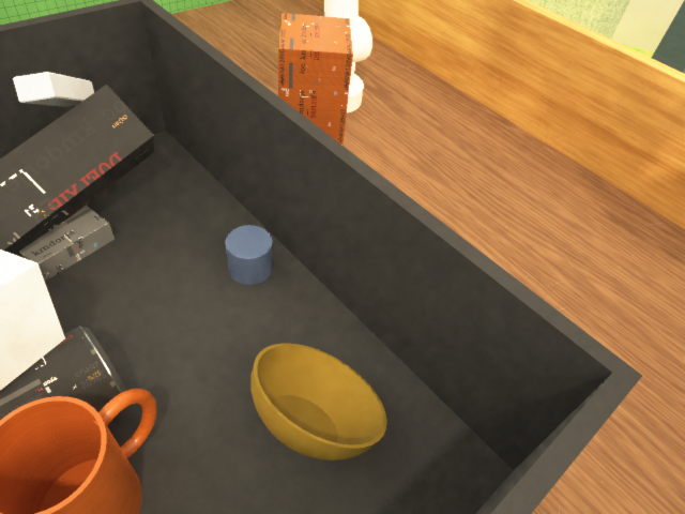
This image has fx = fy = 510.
1. Is it the case that the mug @ [66, 454] is closer to the camera than the block @ [52, 89]?
A. No
B. Yes
B
2. Is it the case that the bowl @ [316, 403] is closer to the camera than pixel [143, 250]?
A. No
B. Yes
B
3. Is it the case that pixel [334, 102] is closer to the camera than pixel [188, 372]?
A. No
B. Yes
A
4. Is it the case that the cylinder @ [249, 254] is closer to the camera than pixel [147, 111]?
A. No
B. Yes
B
5. Is it the case that pixel [611, 296] is closer to the camera than pixel [564, 339]?
A. No
B. Yes
A
